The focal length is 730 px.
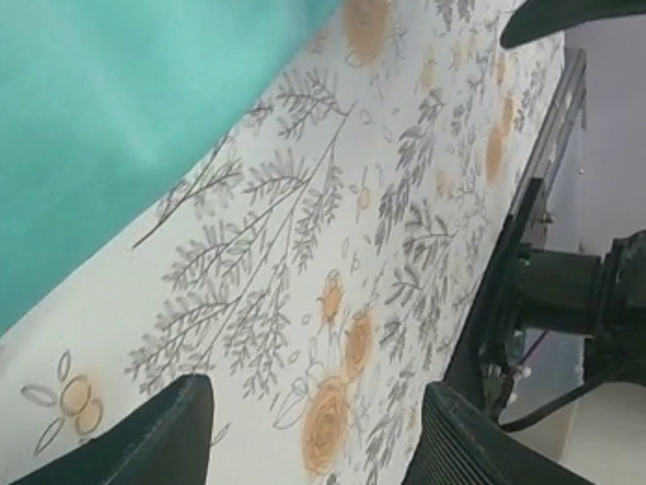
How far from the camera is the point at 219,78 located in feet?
0.656

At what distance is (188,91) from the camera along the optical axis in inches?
7.37

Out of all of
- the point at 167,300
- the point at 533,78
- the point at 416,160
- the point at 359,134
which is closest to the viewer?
the point at 167,300

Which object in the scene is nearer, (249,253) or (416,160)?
(249,253)

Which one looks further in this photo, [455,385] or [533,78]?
[533,78]

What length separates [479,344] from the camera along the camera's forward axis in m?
0.499

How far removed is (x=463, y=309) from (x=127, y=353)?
12.31 inches

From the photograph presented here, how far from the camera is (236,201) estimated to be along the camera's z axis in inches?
9.00

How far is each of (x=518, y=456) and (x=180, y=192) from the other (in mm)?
132

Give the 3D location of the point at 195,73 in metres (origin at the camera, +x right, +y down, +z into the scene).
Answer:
(-0.033, -0.043, 0.190)

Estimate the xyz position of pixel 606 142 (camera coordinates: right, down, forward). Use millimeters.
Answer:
(304, -106, 792)

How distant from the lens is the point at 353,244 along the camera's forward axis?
308mm

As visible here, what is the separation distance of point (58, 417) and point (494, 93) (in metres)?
0.381

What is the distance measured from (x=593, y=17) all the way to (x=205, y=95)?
101 mm

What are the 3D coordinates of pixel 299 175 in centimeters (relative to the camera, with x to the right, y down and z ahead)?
(-0.8, -2.3, 26.2)

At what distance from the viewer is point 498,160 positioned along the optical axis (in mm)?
507

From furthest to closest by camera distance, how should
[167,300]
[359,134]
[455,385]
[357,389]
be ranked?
[455,385] → [357,389] → [359,134] → [167,300]

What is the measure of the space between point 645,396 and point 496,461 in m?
2.875

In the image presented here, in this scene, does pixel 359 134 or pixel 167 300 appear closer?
pixel 167 300

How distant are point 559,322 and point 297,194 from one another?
13.37 inches

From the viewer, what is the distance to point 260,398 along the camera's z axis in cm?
25.2

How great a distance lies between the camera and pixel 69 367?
0.563 ft

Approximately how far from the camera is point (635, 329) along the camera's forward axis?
495 millimetres
